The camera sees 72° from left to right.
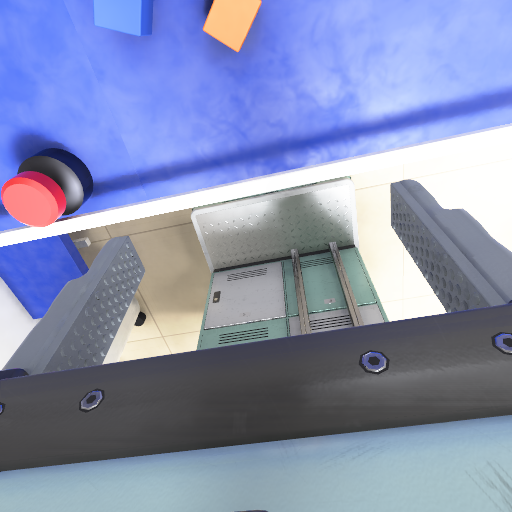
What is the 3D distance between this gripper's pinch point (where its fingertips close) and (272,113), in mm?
367

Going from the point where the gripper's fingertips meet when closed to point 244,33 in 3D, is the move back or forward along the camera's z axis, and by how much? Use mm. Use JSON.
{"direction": "forward", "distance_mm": 236}

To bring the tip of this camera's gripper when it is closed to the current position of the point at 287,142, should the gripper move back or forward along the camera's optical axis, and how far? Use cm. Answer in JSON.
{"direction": "forward", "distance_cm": 34.0}

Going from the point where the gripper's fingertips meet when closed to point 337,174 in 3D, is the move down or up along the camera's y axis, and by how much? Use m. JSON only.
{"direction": "up", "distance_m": 0.093}

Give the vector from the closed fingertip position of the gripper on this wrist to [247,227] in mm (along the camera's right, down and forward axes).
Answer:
(-32, -92, 1120)

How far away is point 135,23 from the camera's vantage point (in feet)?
1.235

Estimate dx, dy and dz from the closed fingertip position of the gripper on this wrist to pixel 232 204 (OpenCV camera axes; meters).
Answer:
(-0.082, -0.168, 1.072)

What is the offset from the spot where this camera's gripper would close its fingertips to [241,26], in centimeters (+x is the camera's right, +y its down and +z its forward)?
(-1.7, -23.9, 23.3)

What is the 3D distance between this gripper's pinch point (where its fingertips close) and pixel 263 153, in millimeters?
374

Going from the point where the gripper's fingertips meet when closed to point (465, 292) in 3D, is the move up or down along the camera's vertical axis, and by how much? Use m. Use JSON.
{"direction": "down", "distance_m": 0.020}

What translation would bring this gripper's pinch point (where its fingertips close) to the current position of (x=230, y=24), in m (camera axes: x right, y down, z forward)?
(-0.029, -0.241, 0.232)

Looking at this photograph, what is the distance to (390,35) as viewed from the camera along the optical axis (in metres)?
0.421

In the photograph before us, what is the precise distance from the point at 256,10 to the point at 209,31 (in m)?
0.055

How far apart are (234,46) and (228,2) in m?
0.040

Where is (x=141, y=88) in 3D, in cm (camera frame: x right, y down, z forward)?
(-14.8, -21.7, 45.7)

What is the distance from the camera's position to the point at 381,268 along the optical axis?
1.560 m

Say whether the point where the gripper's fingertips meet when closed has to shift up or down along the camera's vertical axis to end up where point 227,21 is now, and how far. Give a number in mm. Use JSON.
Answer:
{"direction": "up", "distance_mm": 243}

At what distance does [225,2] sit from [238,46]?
4.2 centimetres

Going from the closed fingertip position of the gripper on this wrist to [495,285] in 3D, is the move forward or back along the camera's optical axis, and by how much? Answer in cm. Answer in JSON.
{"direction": "back", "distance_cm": 7.0}

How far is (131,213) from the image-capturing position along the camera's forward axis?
0.483 metres
